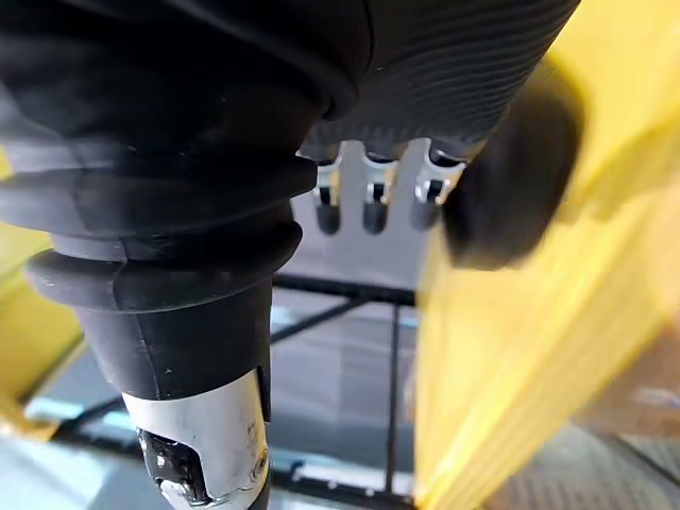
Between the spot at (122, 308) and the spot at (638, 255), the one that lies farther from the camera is the spot at (638, 255).
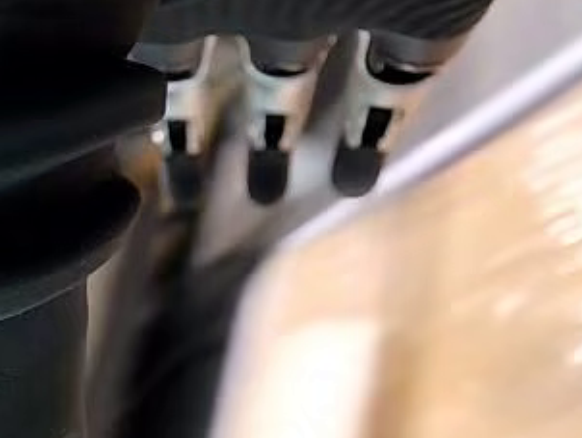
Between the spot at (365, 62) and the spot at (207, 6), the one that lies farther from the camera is the spot at (365, 62).
